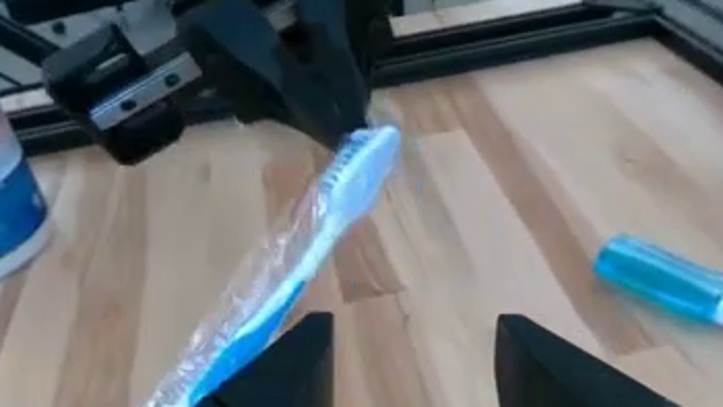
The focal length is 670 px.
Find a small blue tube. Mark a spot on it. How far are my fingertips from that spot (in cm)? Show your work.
Where the fingertips would meet: at (416, 341), depth ~ 10.9 cm
Small blue tube: at (643, 267), depth ~ 38.6 cm
Forward = object depth - fingertip depth = 38.6 - 10.9 = 27.7 cm
Right of the fingertips ~ 15.8 cm
Down from the fingertips ~ 0.5 cm
Straight-line distance = sqrt(forward**2 + right**2 + down**2) = sqrt(27.7**2 + 15.8**2 + 0.5**2) = 31.9 cm
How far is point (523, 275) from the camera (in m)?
0.42
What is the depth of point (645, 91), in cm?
58.6
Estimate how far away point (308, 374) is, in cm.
8.1
